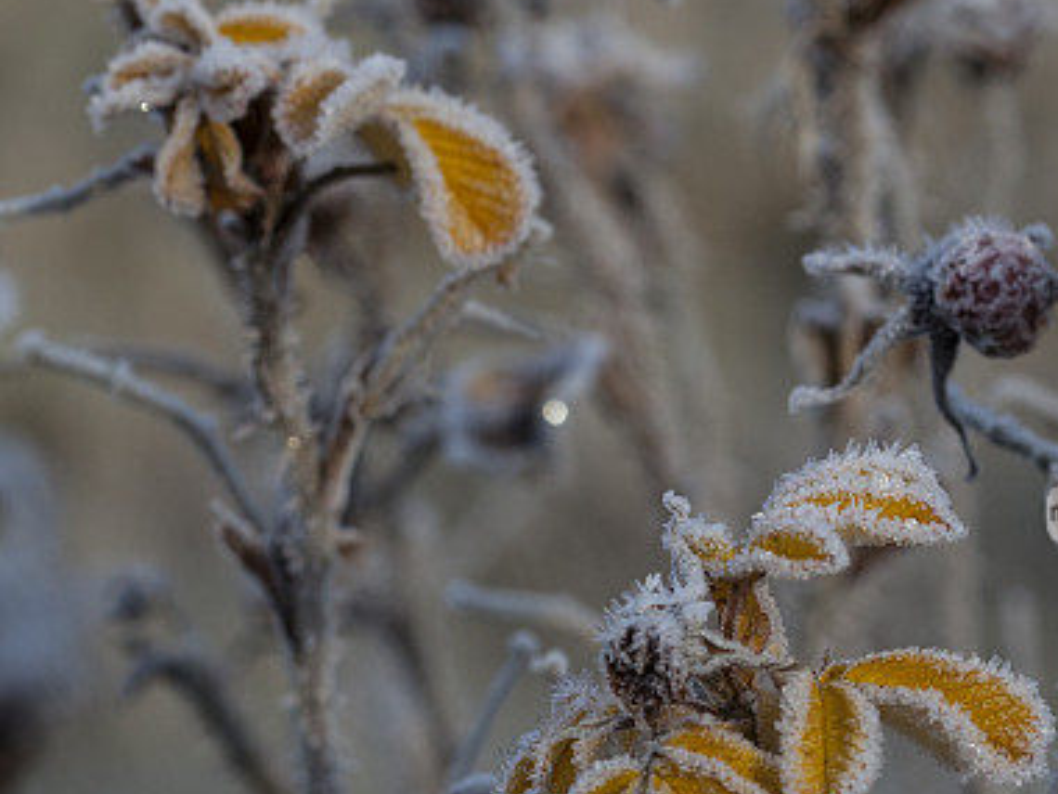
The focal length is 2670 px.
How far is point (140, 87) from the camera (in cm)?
36.5
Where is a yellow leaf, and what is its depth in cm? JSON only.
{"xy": [959, 709], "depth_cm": 32.5}
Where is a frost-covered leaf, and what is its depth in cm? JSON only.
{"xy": [438, 157], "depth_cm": 37.2}
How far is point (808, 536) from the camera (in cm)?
31.9
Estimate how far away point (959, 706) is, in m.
0.326
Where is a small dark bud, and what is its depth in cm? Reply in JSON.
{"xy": [989, 288], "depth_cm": 33.6}
